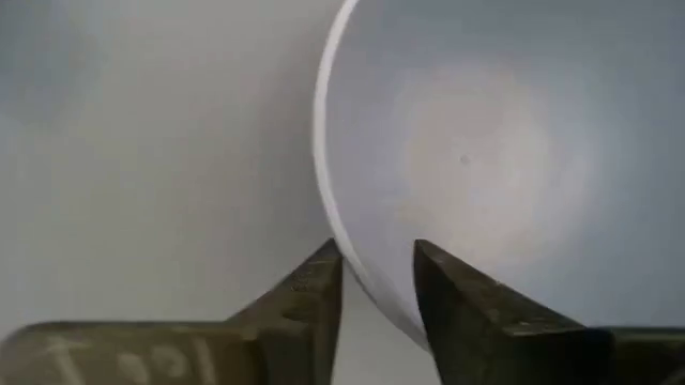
Input: Any idea how far the surface at (546,93) is from the surface at (610,32) in cm?
Output: 3.2cm
Input: Which has more distance from the camera: the surface at (556,263) or the surface at (446,261)?
Output: The surface at (556,263)
Input: Has the surface at (239,28) got more than 35cm of space between it and the camera?
Output: No
Input: Calculate the distance from the surface at (239,28) to the surface at (128,112). Give it in cm.
Output: 6.4cm
Input: What depth would a depth sensor at the camera report for the surface at (546,93) in cm?
Output: 16.0cm
Input: Need the camera-distance difference: the surface at (128,112) minus the surface at (483,299). Give it in cm.
Output: 9.0cm
Input: Please report the distance between the lens and the surface at (610,32). Give it in cm.
Output: 14.3cm
